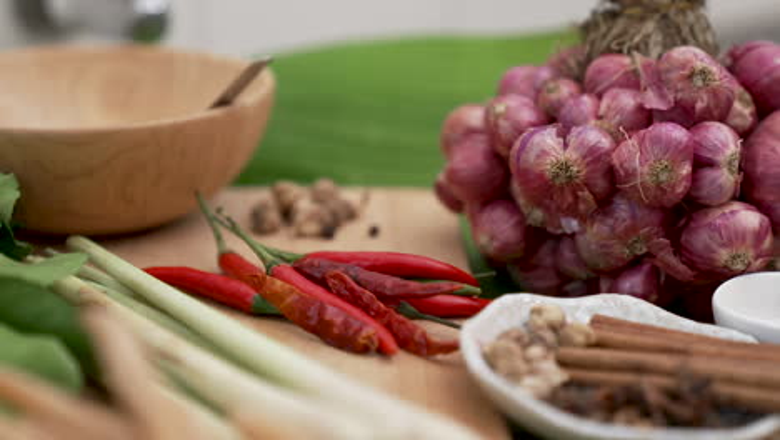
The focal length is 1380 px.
Whats the length of the red chili pepper at x=289, y=277
[A] 71 mm
[B] 100 mm
[C] 51 mm
Answer: [B]
What distance is the red chili pepper at x=289, y=277 from the camera at?
[A] 981 mm
[B] 310 mm
[C] 174 mm
[D] 552 mm
Answer: [D]
